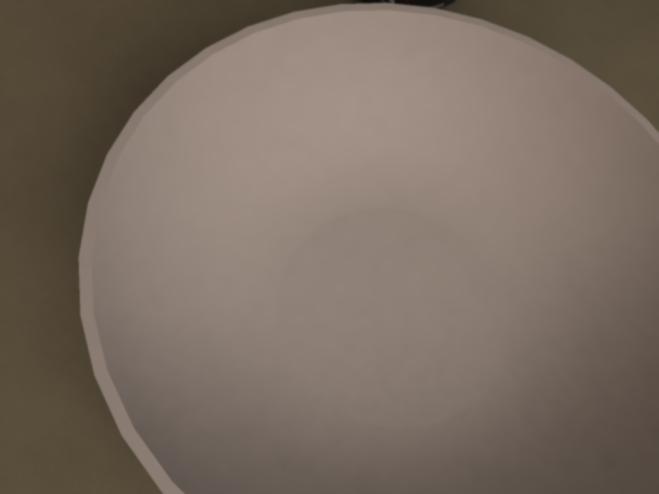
How far does the bowl at (380, 265) lie from the point of view of this shot? 0.244 m
Of pixel (399, 393) and pixel (315, 4), which is a longer way from the camera? Pixel (315, 4)
Please report the distance between the lens and pixel (56, 492). 0.203 m
Pixel (493, 365) nearer to the lens than pixel (77, 29)? Yes
i need the depth for pixel (60, 370) 0.218 m
